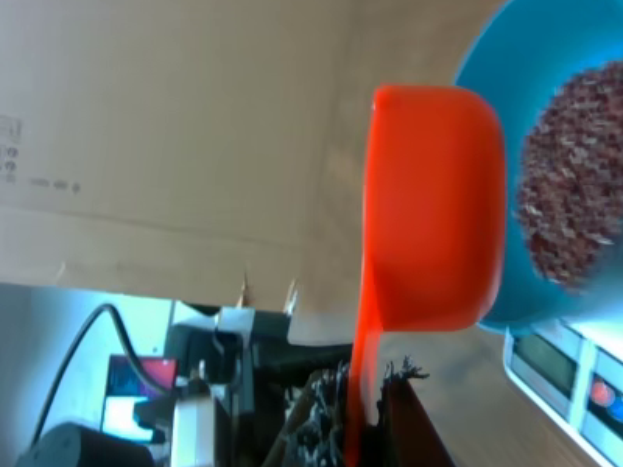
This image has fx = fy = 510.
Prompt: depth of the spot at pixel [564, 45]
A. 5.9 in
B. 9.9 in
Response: B

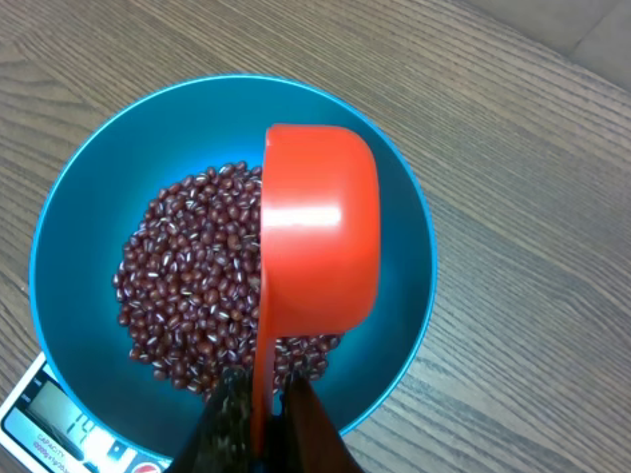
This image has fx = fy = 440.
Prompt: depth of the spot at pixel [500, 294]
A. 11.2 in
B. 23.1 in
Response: A

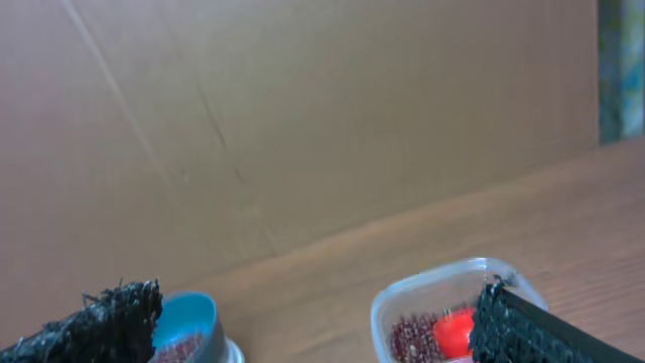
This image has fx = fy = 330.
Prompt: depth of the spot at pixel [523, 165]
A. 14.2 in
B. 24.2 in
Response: B

